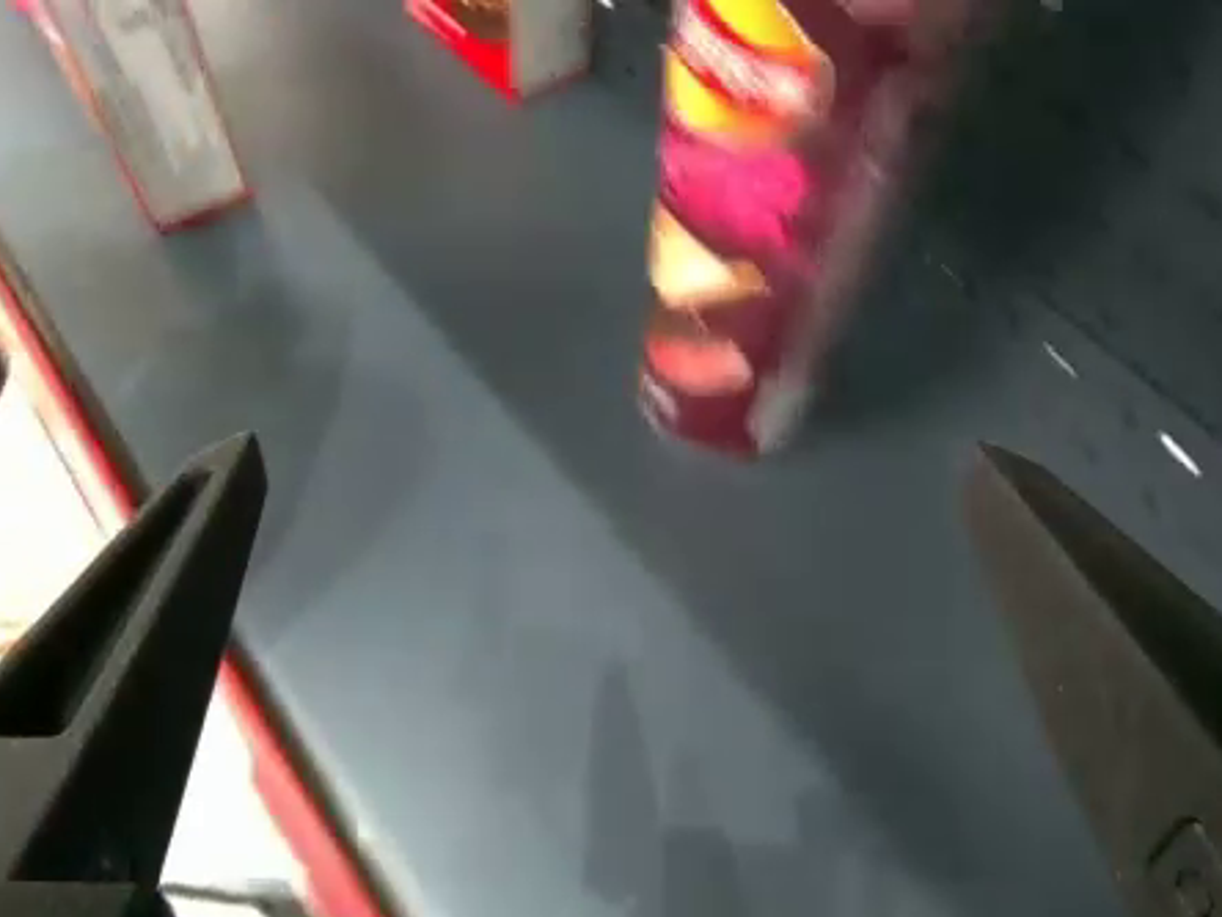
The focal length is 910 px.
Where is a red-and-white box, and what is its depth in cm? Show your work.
Pixel: (125, 42)
Opposite edges: (97, 122), (203, 58)
Apparent span = sqrt((203 - 97)^2 + (122 - 58)^2) = 124 px
Real span ≈ 4.9 cm
Depth = focal length * real span / apparent span = 910 * 4.9 / 124 = 36.0 cm
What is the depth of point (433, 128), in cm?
43.6
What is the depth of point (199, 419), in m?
0.363
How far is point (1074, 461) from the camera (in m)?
0.309
